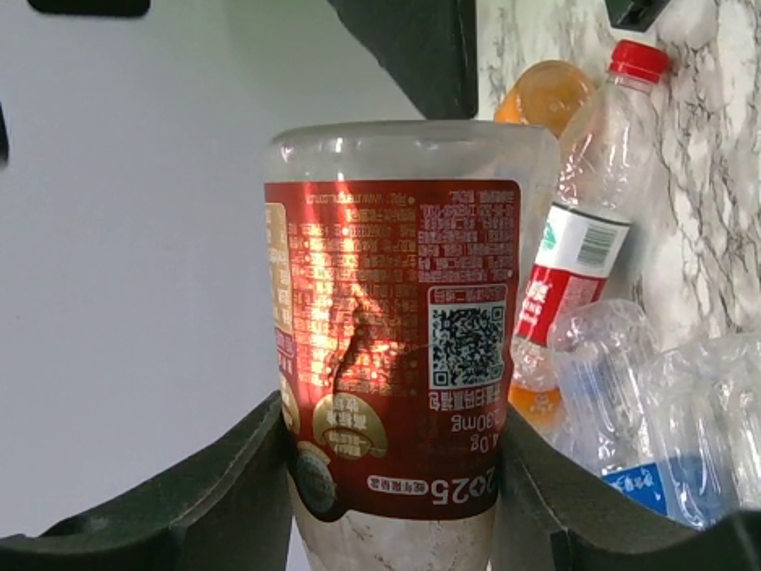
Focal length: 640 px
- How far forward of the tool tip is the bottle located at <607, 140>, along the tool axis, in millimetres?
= 310
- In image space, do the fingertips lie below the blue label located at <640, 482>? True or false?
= false
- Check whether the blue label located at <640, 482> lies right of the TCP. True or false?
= true
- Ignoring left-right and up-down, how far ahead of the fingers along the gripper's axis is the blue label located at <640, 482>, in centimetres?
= 6.9
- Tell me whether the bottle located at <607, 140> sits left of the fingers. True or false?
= false
